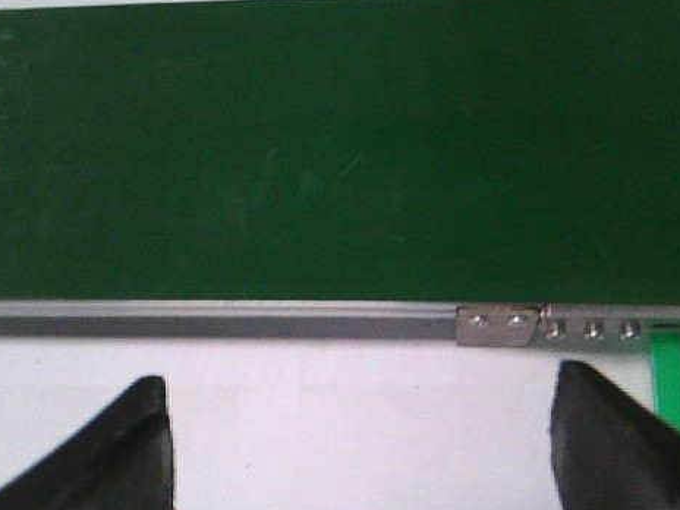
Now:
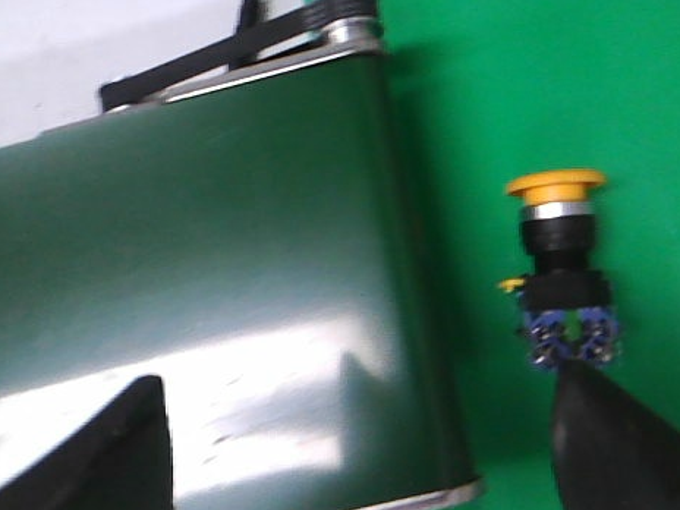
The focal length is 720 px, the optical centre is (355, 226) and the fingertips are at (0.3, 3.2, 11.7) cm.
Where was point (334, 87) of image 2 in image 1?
[665, 0]
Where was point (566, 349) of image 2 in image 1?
out of view
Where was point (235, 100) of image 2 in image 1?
out of view
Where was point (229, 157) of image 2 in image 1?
[570, 33]
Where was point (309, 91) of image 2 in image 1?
out of view
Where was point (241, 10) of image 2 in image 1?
out of view
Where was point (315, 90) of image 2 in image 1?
out of view
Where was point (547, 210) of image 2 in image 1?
out of view
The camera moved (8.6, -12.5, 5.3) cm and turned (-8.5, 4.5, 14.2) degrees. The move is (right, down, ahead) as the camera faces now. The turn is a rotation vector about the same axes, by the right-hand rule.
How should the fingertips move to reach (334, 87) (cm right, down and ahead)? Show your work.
In image 1: (665, 0)
Lens distortion: small
Without the rotation = (665, 0) rotated by (8.5, -4.5, -14.2) degrees = (539, -182)
Shift in y = -182 - 87 = -269 px
Pixels from centre = -182 - 226 = -408 px
Depth = (focal length × move down - pixels from centre × move ahead) / shift = (720 × (-12.5) - (-408) × 5.3) / (-269) = (-9000 - (-2162.4)) / (-269) = -6837.6 / (-269) = 25.4 cm
Right of the camera = (x - centre x) × depth / focal length = (334 - 355) × 25.4 / 720 = -0.7 cm
Down from the camera = (y - centre y) × depth / focal length = (87 - 226) × 25.4 / 720 = -4.9 cm
From the fingertips = (right, down, depth) - fingertips = (-0.7, -4.9, 25.4) - (0.3, 3.2, 11.7) = (-1.0, -8.1, 13.7) cm
Would closing now pinch that exact spot? no
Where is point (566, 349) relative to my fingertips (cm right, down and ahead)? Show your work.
In image 1: out of view, so can't triangulate
Depth by eye ≈ 27.0 cm
Right of the camera = (x - centre x) × depth / focal length = (566 - 355) × 27.0 / 720 = 7.9 cm
Down from the camera = (y - centre y) × depth / focal length = (349 - 226) × 27.0 / 720 = 4.6 cm
From the fingertips = (right, down, depth) - fingertips = (7.9, 4.6, 27.0) - (0.3, 3.2, 11.7) = (7.6, 1.4, 15.3) cm
Would closing now pinch that exact spot? no
